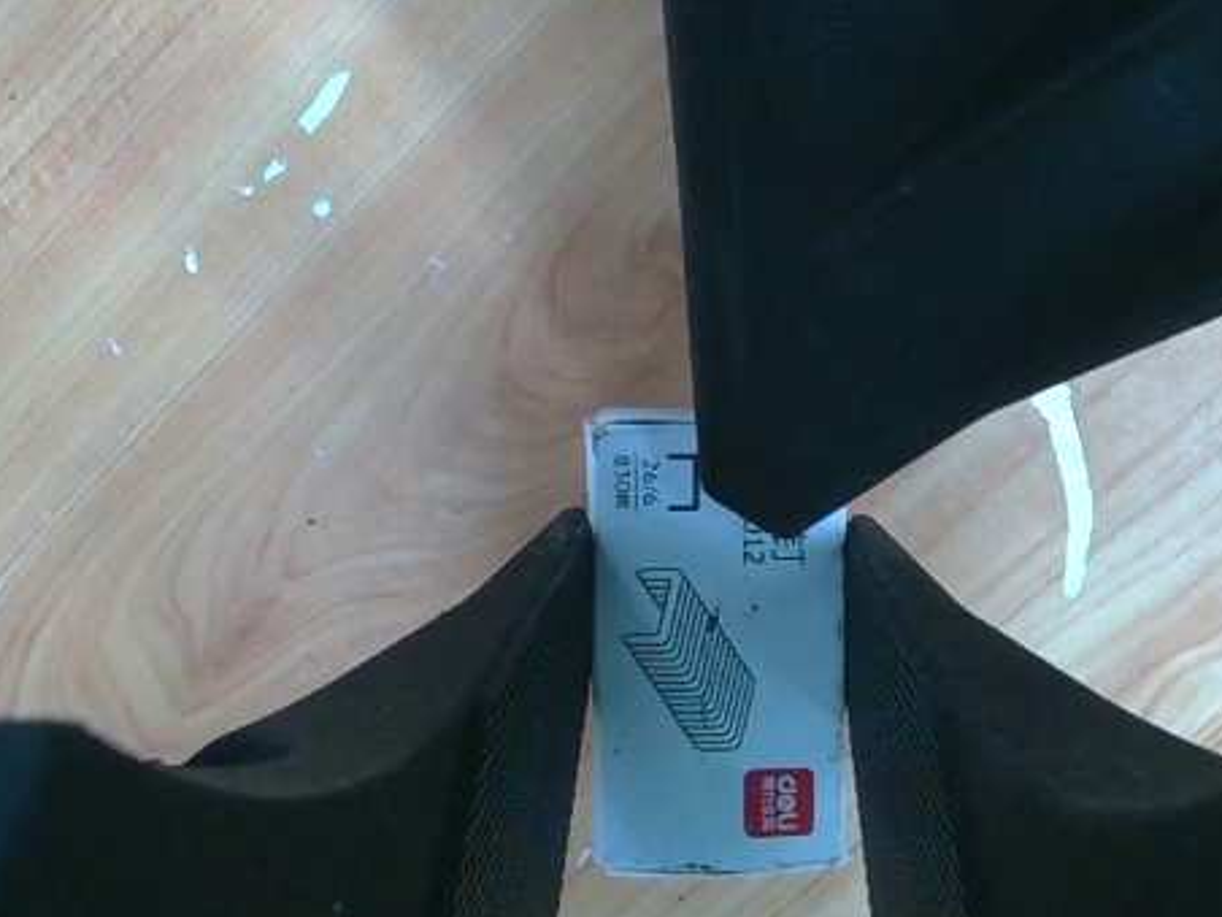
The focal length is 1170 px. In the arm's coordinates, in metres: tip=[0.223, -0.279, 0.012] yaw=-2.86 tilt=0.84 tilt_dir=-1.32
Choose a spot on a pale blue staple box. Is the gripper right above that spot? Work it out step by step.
Pale blue staple box: at (717, 680)
Spot straight below the gripper: (715, 538)
Gap right in the picture ≈ 0.000 m
Gap up in the picture ≈ -0.016 m
Picture right, in the arm's axes = (cos(yaw), sin(yaw)) = (cos(-2.86), sin(-2.86)) = (-0.961, -0.278)
Picture up, in the arm's axes = (-sin(yaw), cos(yaw)) = (0.278, -0.961)
Move = gap right × picture right + gap up × picture up = 0.000 × (-0.961, -0.278) + (-0.016) × (0.278, -0.961) = (-0.004, 0.015) m
Target = tip + move = (0.223, -0.279) + (-0.004, 0.015) = (0.219, -0.264) m
Length of the move = √((-0.004)² + 0.015²) = 0.016 m
Lined up (within 0.02 m)? 0.016 < 0.02, so yes
